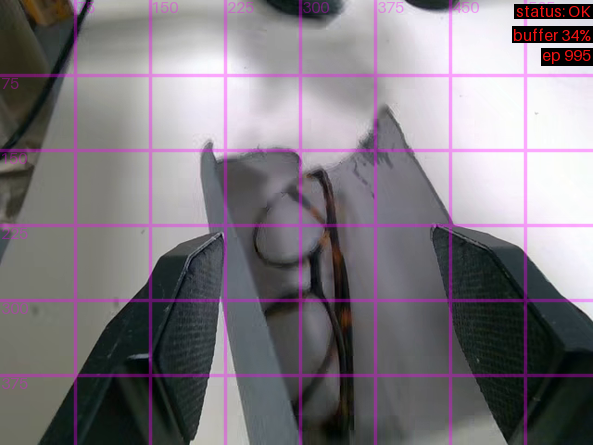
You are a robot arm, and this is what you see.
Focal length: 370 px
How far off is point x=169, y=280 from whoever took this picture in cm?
Depth: 7.0 centimetres.
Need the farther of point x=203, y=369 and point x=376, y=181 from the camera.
That would be point x=376, y=181.
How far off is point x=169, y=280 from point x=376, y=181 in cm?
That's roughly 17.4 centimetres.
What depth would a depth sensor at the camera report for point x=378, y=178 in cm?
22.5 centimetres.
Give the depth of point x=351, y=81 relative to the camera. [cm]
27.8 centimetres or so.
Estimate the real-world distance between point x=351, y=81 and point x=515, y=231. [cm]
Looks like 15.6 centimetres.
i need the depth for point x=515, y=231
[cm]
Point x=515, y=231 sits about 20.4 centimetres away.
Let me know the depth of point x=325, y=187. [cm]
Roughly 22.0 centimetres.
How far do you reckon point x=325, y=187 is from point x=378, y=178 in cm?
Roughly 3.4 centimetres.
